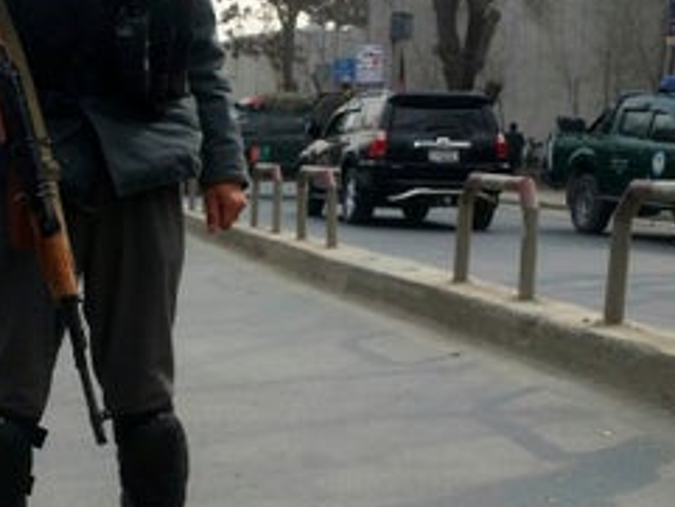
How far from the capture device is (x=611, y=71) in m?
41.1

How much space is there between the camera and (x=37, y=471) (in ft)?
18.0

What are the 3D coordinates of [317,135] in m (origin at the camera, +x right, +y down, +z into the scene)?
(-0.28, -1.67, 24.53)

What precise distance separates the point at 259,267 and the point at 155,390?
36.3ft

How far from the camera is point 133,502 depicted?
3.68 meters

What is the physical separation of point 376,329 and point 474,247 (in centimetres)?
737

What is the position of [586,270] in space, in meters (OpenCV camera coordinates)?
(1.99, 0.13, 14.25)

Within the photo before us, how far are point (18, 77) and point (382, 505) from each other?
86.9 inches

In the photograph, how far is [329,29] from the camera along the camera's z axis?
70855 millimetres

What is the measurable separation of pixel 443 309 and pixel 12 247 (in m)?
6.47

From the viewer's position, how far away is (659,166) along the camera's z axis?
18.8m

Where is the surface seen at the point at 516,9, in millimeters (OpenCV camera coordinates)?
(4893, -6716, 48154)

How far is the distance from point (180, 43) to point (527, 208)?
18.7 ft

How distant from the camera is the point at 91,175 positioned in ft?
11.7

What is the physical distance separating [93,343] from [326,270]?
908 cm

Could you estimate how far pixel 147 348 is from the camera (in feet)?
11.9

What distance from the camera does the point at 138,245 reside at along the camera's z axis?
11.9ft

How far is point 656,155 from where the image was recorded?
1890cm
